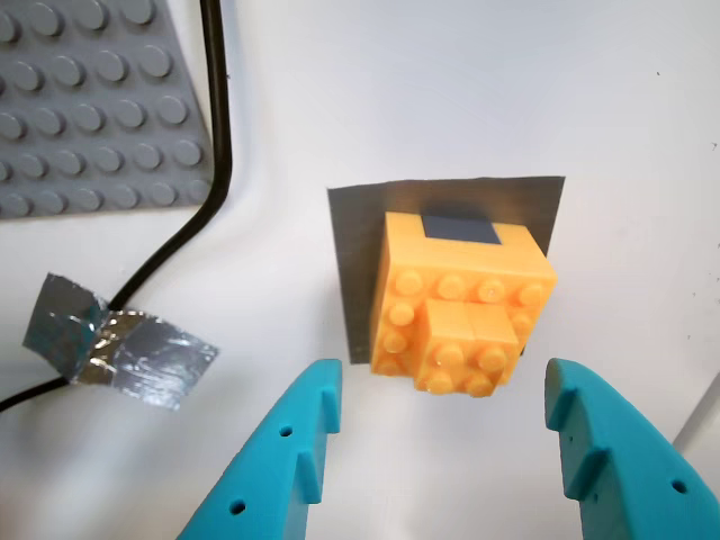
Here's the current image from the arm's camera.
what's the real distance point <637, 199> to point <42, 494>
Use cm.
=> 21.4 cm
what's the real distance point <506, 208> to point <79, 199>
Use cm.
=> 8.4 cm
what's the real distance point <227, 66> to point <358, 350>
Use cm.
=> 7.0 cm
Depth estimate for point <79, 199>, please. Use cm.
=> 8.2 cm
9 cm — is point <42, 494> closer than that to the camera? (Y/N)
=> N
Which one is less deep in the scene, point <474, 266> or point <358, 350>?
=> point <474, 266>
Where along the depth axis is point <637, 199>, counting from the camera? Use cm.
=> 8.5 cm
